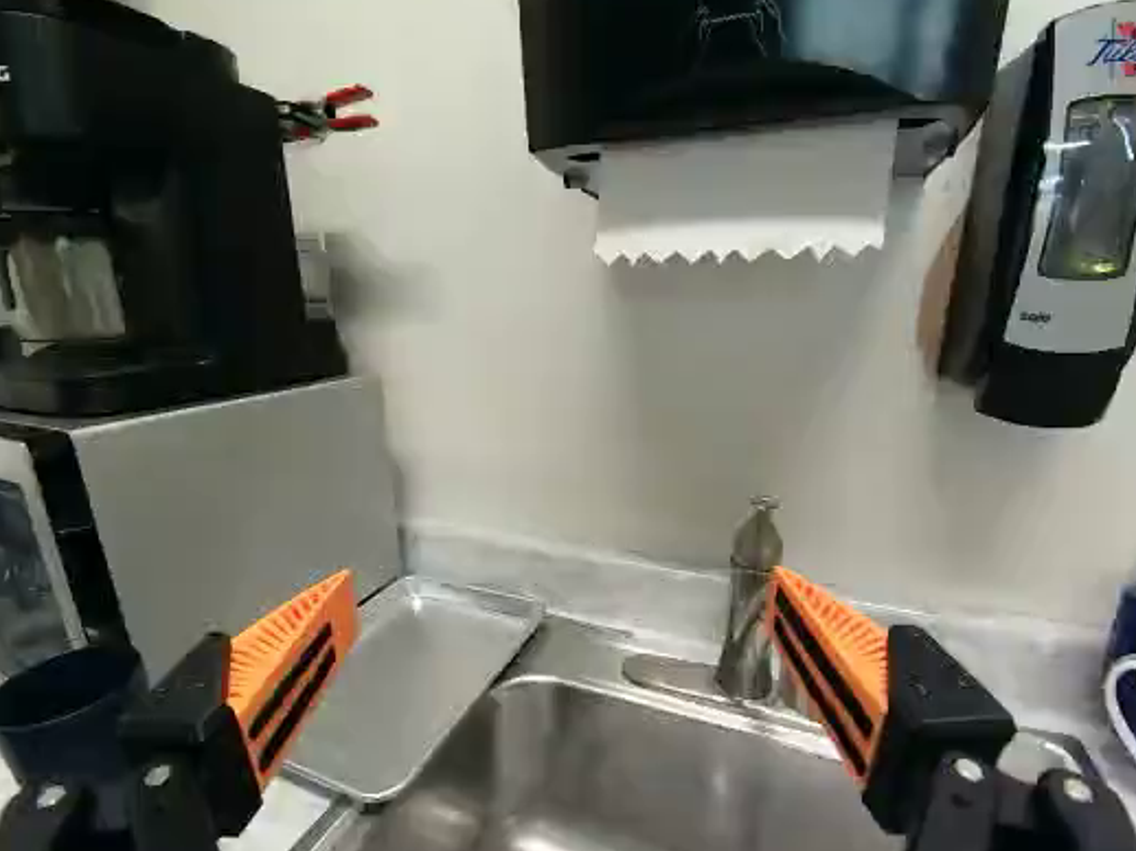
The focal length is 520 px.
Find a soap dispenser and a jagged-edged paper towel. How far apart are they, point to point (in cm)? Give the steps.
Soap dispenser: pixel (1086, 224), depth ≈ 37.5 cm
Jagged-edged paper towel: pixel (746, 194), depth ≈ 36.3 cm
Offset in the image plane ≈ 26.0 cm
Depth offset = 37.5 − 36.3 = 1.2 cm
Straight-line distance = √(offset in the image plane² + depth offset²) = √(26.0² + 1.2²) = 26.0 cm
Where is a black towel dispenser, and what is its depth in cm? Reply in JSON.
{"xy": [779, 29], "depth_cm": 30.7}
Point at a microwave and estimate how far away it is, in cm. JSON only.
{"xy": [255, 512], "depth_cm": 53.3}
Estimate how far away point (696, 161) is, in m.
0.372
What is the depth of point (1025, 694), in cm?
53.1
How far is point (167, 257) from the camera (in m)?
0.477
